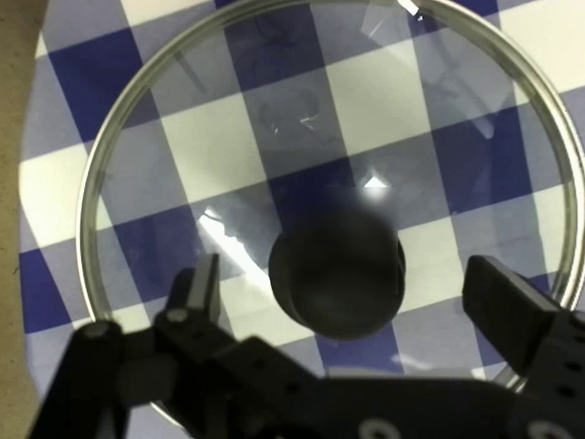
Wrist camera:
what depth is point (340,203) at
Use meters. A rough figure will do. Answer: 0.22
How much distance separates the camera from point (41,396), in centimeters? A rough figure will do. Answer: 24
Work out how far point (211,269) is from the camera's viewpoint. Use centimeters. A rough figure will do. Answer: 14
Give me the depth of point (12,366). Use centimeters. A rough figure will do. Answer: 100
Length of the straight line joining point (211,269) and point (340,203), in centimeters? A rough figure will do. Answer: 10
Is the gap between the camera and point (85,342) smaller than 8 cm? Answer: no
